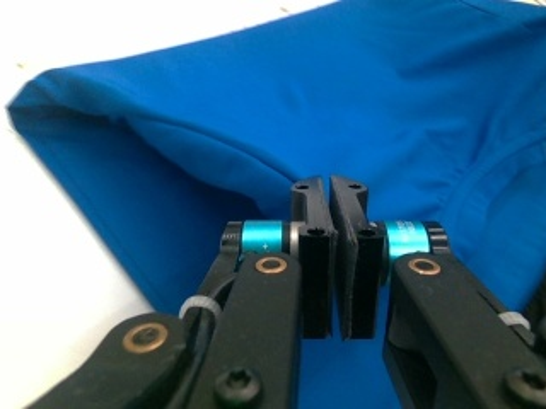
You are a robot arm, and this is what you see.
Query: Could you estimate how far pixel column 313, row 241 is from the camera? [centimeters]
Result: ~8.0cm
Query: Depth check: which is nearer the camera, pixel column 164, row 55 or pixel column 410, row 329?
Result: pixel column 410, row 329
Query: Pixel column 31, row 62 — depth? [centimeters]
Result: ~20.1cm
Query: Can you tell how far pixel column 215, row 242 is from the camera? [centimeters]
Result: ~16.8cm
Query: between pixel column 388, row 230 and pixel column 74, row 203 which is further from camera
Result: pixel column 74, row 203
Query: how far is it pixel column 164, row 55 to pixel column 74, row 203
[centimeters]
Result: ~9.3cm
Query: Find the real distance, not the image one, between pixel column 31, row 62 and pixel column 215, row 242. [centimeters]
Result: ~14.1cm
